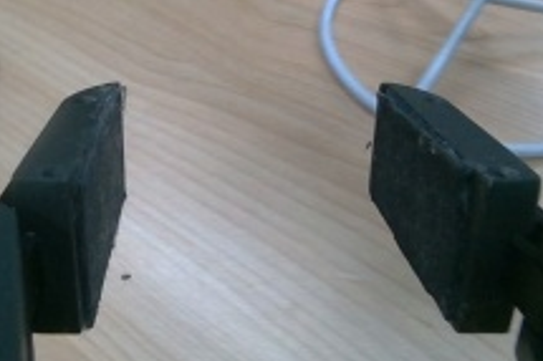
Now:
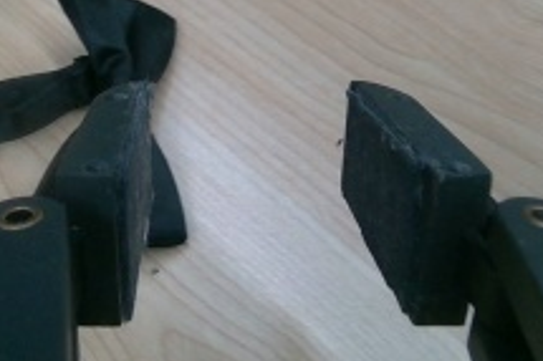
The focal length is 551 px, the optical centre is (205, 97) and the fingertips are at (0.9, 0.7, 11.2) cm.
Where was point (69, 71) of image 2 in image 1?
out of view
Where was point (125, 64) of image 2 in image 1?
out of view
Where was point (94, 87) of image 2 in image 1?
out of view
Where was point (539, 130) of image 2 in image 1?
[267, 101]
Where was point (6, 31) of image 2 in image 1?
out of view
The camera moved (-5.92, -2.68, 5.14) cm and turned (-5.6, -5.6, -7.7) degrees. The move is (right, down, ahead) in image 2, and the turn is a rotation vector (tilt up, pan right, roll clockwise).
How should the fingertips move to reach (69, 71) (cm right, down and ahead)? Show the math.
In image 1: out of view, so can't triangulate
Estimated depth ≈ 18.3 cm
Right of the camera = (x - centre x) × depth / focal length = (69 - 205) × 18.3 / 551 = -4.5 cm
Down from the camera = (y - centre y) × depth / focal length = (71 - 97) × 18.3 / 551 = -0.9 cm
Offset = (right, down, depth) - fingertips = (-4.5, -0.9, 18.3) - (0.9, 0.7, 11.2) = (-5.4, -1.6, 7.1) cm
Would the fingertips close on that exact spot? no
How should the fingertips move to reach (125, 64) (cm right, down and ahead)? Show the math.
In image 1: out of view, so can't triangulate
Estimated depth ≈ 17.8 cm
Right of the camera = (x - centre x) × depth / focal length = (125 - 205) × 17.8 / 551 = -2.6 cm
Down from the camera = (y - centre y) × depth / focal length = (64 - 97) × 17.8 / 551 = -1.1 cm
Offset = (right, down, depth) - fingertips = (-2.6, -1.1, 17.8) - (0.9, 0.7, 11.2) = (-3.5, -1.8, 6.6) cm
Would the fingertips close on that exact spot? no
